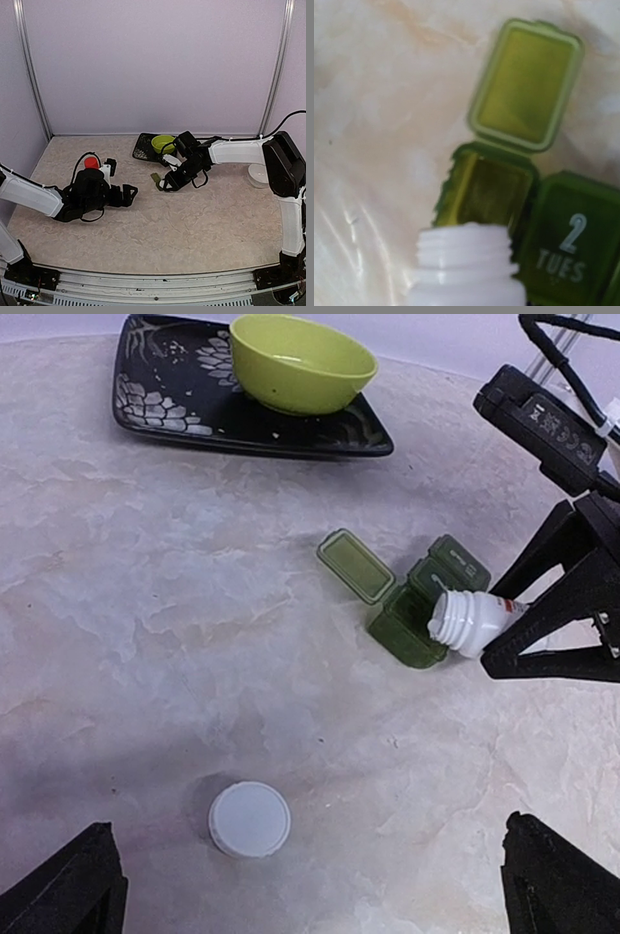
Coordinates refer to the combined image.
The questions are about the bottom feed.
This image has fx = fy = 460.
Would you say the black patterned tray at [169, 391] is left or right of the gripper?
left

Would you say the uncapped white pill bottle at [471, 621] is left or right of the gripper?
right

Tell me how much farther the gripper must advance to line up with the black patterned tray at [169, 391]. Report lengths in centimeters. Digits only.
26.6

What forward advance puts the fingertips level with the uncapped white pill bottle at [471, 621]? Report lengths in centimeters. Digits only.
12.0

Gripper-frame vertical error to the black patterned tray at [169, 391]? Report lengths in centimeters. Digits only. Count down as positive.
-11.0

